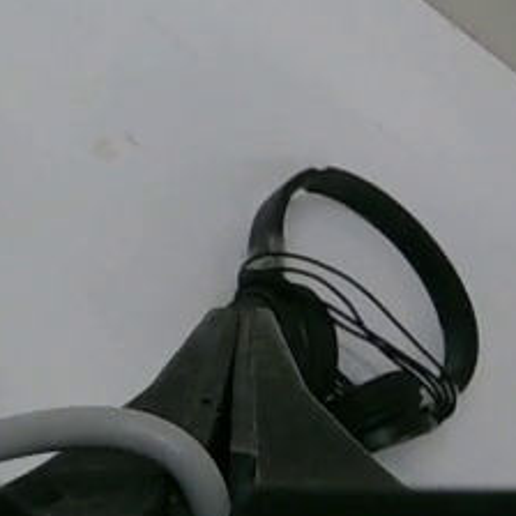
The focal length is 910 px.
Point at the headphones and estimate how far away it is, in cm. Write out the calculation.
Pixel: (408, 401)
Endpoints: (276, 190), (448, 415)
Size in pixels = sqrt((448 - 276)^2 + (415 - 190)^2) = 283 px
Actual size: about 15.3 cm
Depth = focal length * actual size / size in pixels = 910 * 15.3 / 283 = 49.2 cm
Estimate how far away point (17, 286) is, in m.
0.455
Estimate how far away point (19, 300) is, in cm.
45.3
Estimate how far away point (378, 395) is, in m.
0.452
